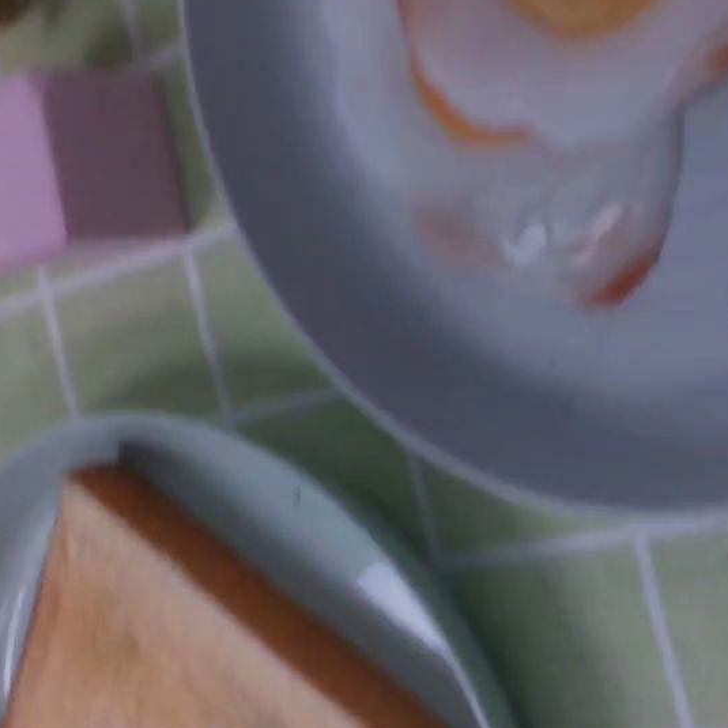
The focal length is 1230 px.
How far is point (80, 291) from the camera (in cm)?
31.1
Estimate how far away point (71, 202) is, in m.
0.261
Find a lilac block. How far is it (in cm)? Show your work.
Position in the image: (57, 146)
Edges: (41, 74), (76, 253)
Span in the image = √((76 - 41)² + (253 - 74)²) = 182 px
Real span ≈ 3.8 cm
Distance = focal length × real span / span in the image = 1230 × 3.8 / 182 = 25.7 cm
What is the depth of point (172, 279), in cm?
29.6
